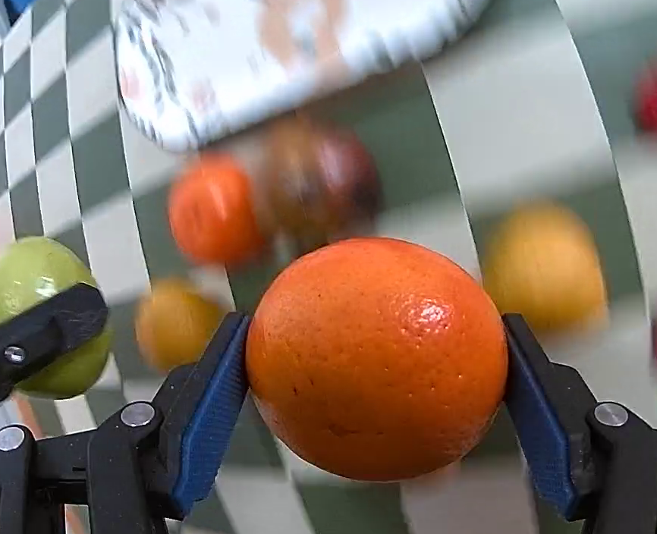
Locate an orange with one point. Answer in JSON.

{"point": [378, 357]}

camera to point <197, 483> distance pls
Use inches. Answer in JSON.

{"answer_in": 2.9}

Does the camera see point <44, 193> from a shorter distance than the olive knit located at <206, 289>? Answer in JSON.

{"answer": null}

